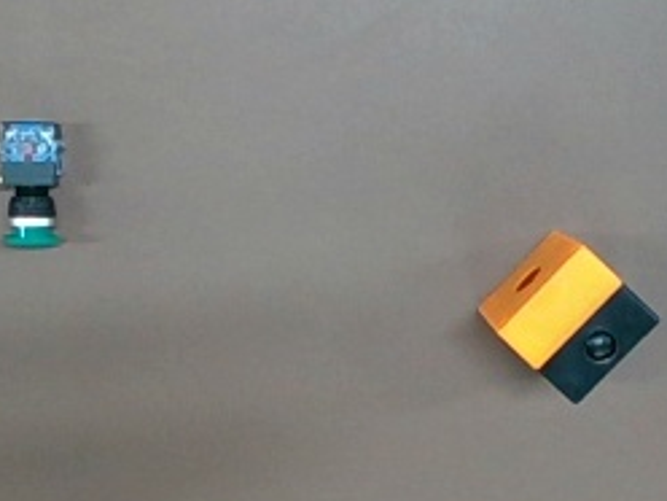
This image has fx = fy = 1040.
How wide does the hand have to open to take the block at pixel (560, 308)?
A. 3.4 in B. 14.0 in C. 28.5 in D. 6.8 in
Answer: A
